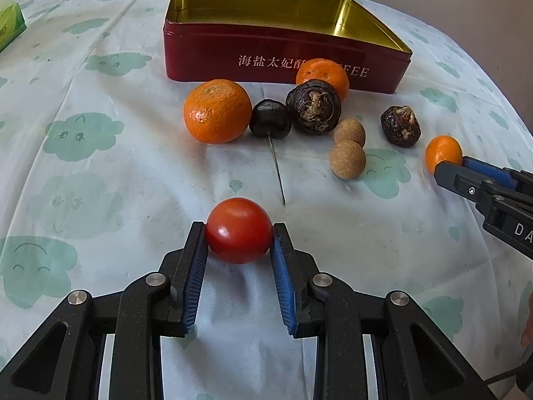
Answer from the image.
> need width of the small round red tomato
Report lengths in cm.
approximately 2.8 cm
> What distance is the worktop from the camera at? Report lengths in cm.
approximately 14.2 cm
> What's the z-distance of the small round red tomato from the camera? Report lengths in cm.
approximately 10.3 cm
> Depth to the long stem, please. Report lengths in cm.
approximately 16.0 cm
